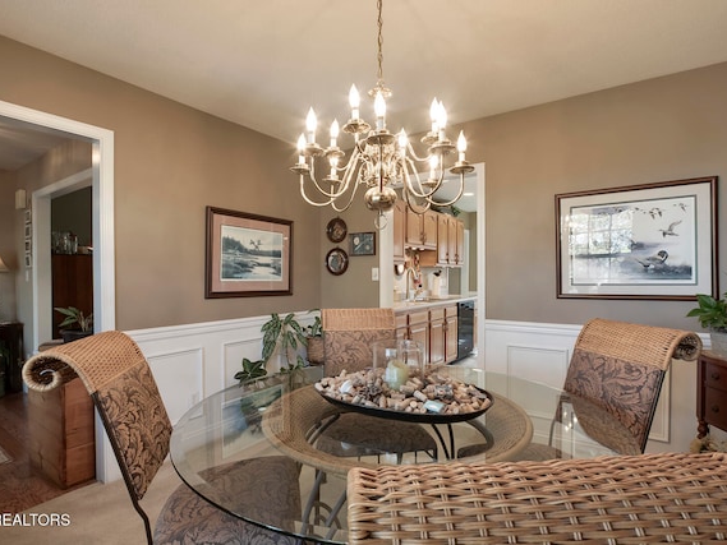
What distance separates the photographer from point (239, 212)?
3.11 meters

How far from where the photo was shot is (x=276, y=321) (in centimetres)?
320

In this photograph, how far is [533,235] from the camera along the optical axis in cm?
281

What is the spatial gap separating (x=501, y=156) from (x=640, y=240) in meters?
1.13

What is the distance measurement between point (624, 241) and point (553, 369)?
100 centimetres

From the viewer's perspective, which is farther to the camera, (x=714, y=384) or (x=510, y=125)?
(x=510, y=125)

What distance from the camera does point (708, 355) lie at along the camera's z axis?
79.0 inches

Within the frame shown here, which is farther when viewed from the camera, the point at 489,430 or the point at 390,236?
the point at 390,236

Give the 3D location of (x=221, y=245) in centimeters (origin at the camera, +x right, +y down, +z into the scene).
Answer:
(-114, -21, 298)

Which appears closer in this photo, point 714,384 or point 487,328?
point 714,384

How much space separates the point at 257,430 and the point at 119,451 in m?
0.44

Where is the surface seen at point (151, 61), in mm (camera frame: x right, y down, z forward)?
(-1241, -1232, 2179)

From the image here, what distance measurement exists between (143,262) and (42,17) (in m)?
1.36

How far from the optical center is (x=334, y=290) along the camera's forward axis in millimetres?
3808

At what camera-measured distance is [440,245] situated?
222 inches

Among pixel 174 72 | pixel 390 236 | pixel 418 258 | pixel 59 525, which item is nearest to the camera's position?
pixel 59 525

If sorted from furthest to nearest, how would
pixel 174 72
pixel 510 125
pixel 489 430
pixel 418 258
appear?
pixel 418 258
pixel 510 125
pixel 174 72
pixel 489 430

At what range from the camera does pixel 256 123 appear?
3090 mm

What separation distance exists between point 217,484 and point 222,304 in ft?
6.95

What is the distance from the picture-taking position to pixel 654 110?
7.86ft

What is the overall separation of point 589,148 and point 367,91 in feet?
5.22

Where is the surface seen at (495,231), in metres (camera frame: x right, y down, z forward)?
(1.04, -0.32, 2.97)

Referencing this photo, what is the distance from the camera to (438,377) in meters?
1.52
